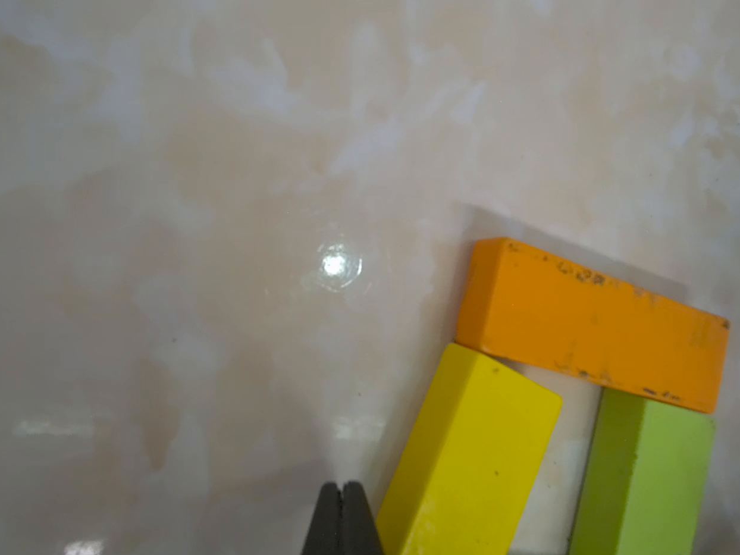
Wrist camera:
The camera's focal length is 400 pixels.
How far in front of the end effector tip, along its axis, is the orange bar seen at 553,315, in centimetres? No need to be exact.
3 centimetres

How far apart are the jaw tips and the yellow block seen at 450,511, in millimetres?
26 millimetres

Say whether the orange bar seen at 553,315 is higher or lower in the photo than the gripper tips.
higher

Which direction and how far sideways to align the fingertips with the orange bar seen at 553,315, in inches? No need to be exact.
2 inches right

